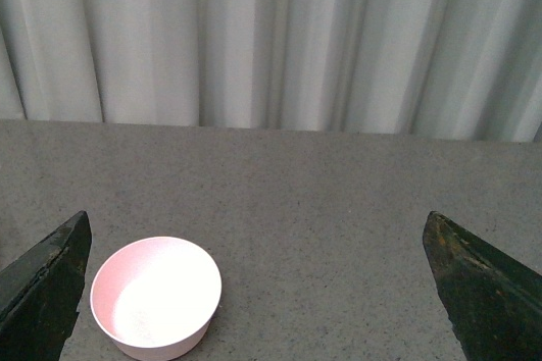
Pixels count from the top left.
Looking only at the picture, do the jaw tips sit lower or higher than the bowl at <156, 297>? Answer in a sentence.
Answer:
In the picture, the jaw tips appear higher than the bowl at <156, 297>.
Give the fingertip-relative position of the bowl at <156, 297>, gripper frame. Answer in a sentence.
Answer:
The TCP reaches the bowl at <156, 297> after a tool-frame translation of 0.070 meters left, 0.289 meters down and 0.200 meters forward.
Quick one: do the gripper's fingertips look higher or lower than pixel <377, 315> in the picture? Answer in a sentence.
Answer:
The gripper's fingertips are higher in the picture.
